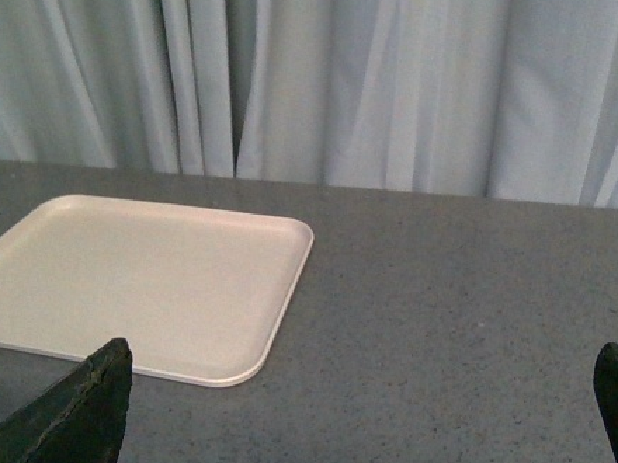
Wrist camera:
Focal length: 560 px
viewer distance to the point at (523, 323):
0.46m
depth at the point at (316, 253):
0.55m
3D distance between the point at (89, 97) and the point at (174, 378):
0.41m
